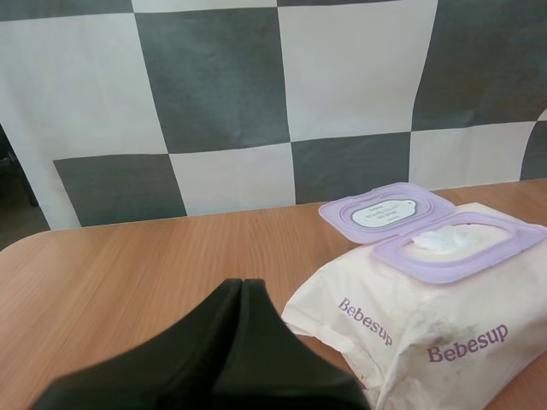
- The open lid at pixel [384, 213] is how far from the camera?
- Roughly 29.6 cm.
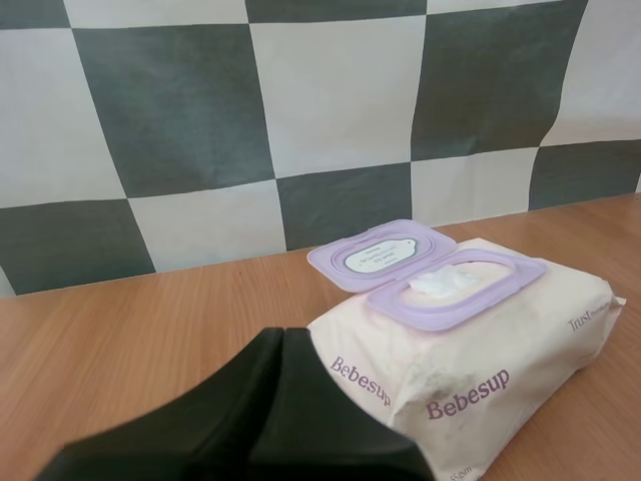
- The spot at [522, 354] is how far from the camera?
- Roughly 21.6 cm.
